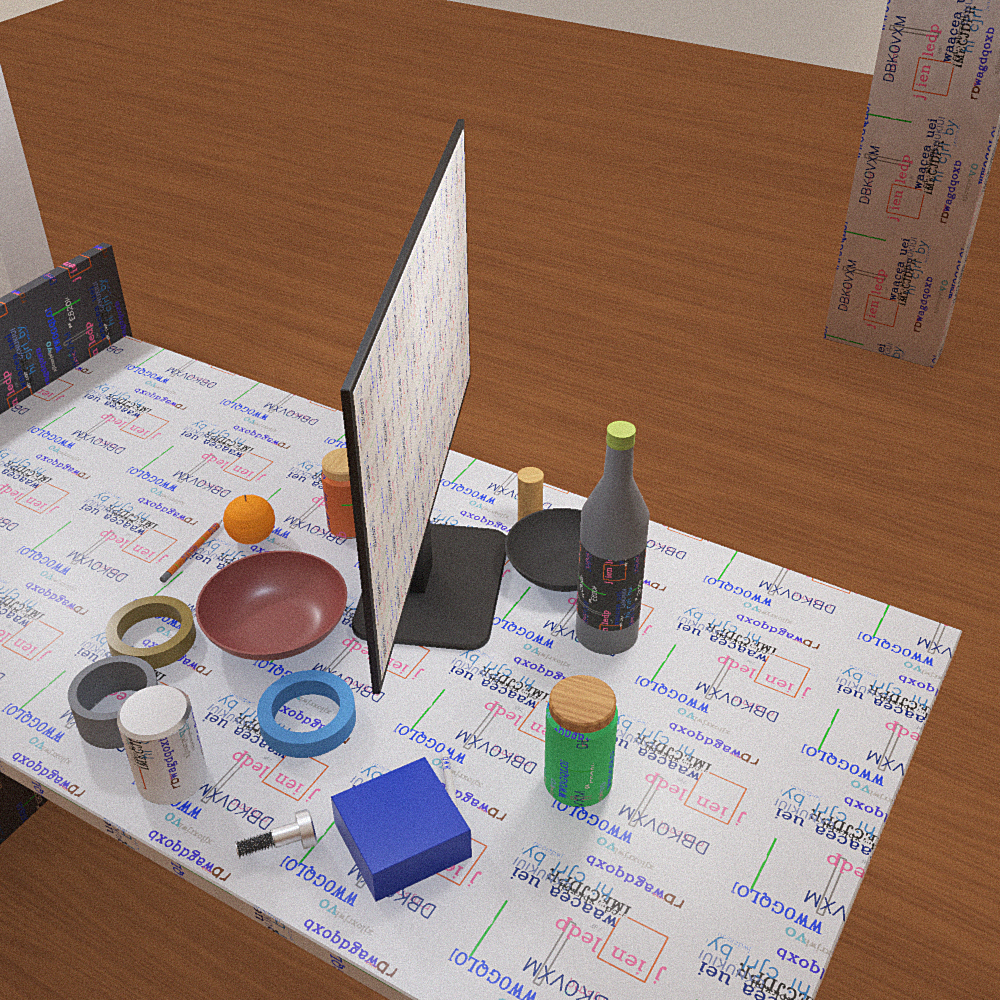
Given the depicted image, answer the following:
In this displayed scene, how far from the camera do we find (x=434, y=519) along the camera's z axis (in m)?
1.61

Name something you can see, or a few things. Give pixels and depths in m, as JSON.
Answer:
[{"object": "bowl", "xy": [271, 604], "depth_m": 1.478}, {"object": "can", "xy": [162, 744], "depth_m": 1.188}]

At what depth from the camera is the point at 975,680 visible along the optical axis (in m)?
2.41

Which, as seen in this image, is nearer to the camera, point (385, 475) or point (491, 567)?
point (385, 475)

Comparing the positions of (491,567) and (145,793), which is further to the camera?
(491,567)

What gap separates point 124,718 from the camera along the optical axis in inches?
47.16

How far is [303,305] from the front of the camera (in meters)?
3.62

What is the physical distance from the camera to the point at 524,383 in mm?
3276

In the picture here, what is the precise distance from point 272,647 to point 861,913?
117.8 centimetres

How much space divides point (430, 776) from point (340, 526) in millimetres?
445

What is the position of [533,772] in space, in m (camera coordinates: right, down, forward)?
(0.036, 0.293, 1.279)

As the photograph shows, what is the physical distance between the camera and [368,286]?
3709 millimetres

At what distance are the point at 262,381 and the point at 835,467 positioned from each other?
1547 millimetres

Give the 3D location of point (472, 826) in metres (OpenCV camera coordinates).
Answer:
(-0.028, 0.336, 1.226)

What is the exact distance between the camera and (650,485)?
2.92 meters

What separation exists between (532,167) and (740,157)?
0.79 metres

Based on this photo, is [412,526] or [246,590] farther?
[246,590]

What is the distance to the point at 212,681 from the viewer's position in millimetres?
1384
